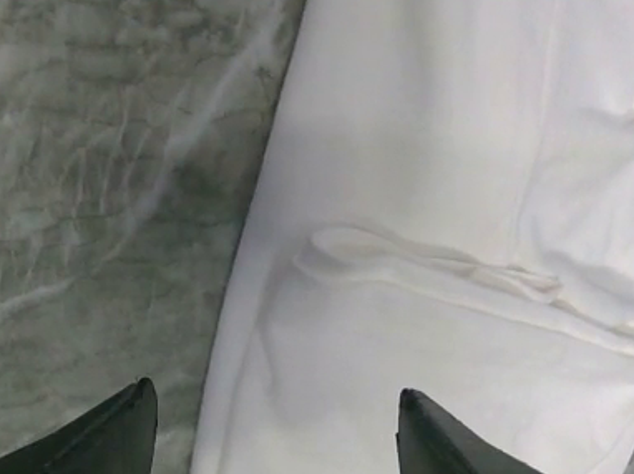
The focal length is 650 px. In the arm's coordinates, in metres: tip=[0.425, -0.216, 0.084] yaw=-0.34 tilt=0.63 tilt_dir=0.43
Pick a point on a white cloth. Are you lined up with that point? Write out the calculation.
White cloth: at (530, 111)
Going straight down, the gripper lands at: (183, 292)
Error right in the image ≈ 0.127 m
Error up in the image ≈ 0.048 m
Image right, in the arm's axes = (cos(yaw), sin(yaw)) = (cos(-0.34), sin(-0.34)) = (0.943, -0.333)
Image up, in the arm's axes = (-sin(yaw), cos(yaw)) = (0.333, 0.943)
Move = error right × image right + error up × image up = 0.127 × (0.943, -0.333) + 0.048 × (0.333, 0.943) = (0.136, 0.003) m
Goal = tip + move = (0.425, -0.216) + (0.136, 0.003) = (0.561, -0.213) m
Length of the move = √(0.136² + 0.003²) = 0.136 m
Lined up (within 0.02 m)? 0.136 ≥ 0.02, so no
